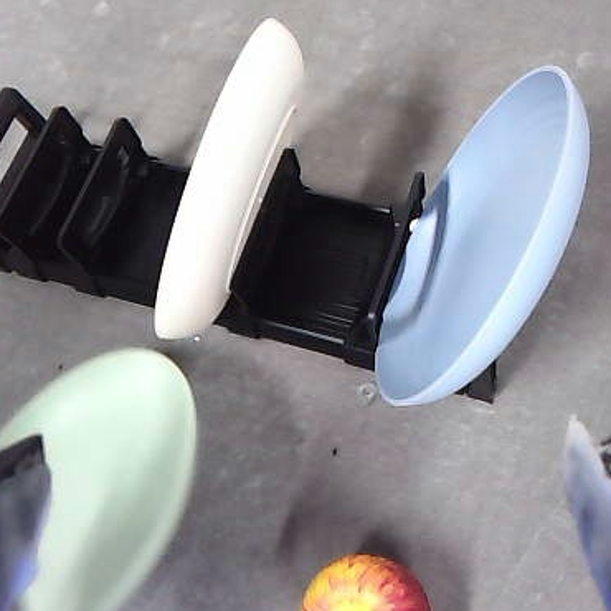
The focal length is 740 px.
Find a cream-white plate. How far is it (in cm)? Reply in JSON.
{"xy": [228, 175], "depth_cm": 36.2}
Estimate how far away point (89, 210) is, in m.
0.516
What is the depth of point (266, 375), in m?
0.509
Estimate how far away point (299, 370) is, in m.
0.506
